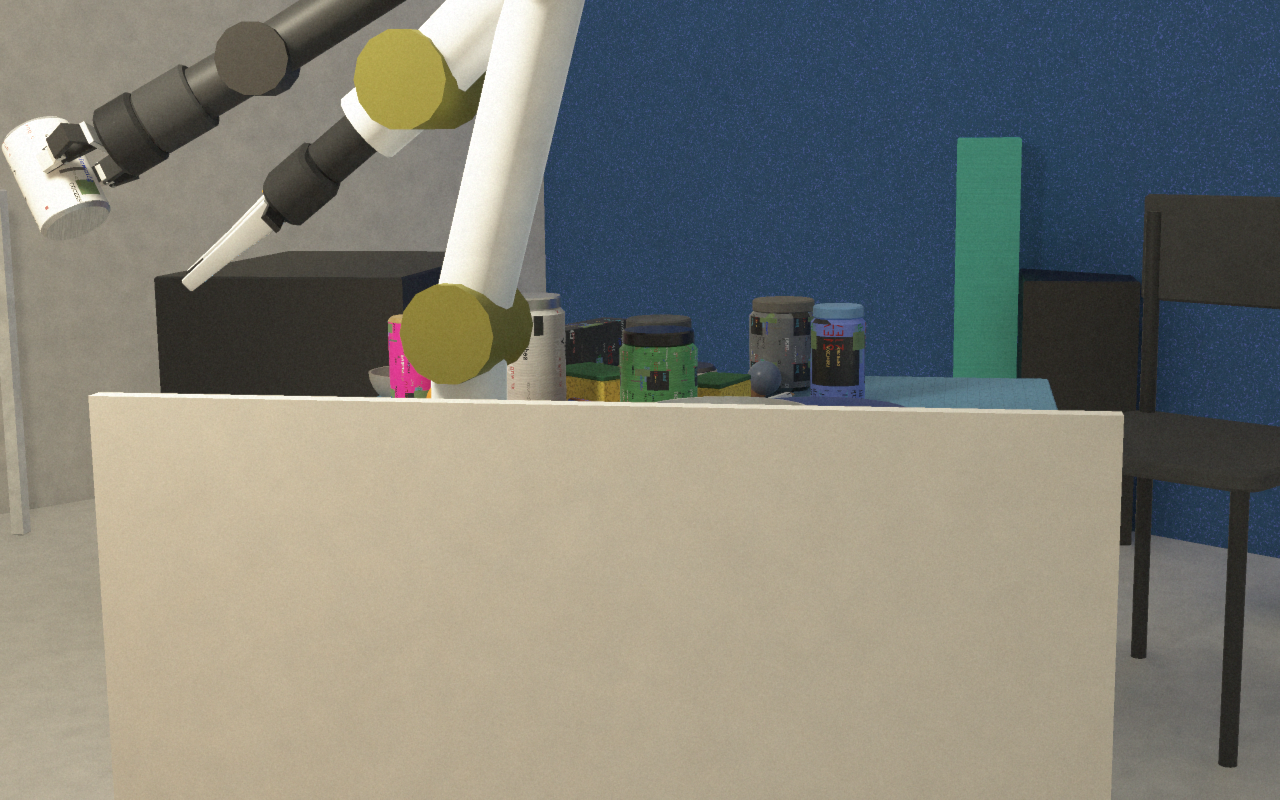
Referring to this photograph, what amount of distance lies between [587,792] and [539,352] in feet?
2.111

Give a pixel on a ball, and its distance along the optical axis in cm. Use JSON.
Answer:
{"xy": [764, 377], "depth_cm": 210.0}

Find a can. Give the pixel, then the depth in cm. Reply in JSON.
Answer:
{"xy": [58, 191], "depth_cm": 172.2}

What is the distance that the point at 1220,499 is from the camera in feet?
12.857

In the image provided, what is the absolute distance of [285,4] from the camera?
483.6cm

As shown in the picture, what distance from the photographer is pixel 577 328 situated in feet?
7.062

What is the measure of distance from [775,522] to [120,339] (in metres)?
3.577

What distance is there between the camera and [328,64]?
4953 millimetres

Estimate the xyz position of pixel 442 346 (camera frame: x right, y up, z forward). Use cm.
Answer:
(-17.7, 4.8, 152.4)

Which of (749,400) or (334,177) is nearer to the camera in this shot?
(334,177)

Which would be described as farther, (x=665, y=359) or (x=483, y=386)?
(x=665, y=359)

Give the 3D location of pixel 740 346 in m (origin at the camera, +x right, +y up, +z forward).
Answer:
(0.295, 0.157, 4.987)

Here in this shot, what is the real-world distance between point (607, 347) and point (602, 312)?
10.536ft

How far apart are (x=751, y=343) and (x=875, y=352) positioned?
2.505m

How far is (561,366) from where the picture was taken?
197.5 cm

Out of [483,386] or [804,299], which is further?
[804,299]

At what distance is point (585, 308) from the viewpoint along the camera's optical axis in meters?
5.476

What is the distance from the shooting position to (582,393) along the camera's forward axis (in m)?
2.051

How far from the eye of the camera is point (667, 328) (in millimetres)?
1798
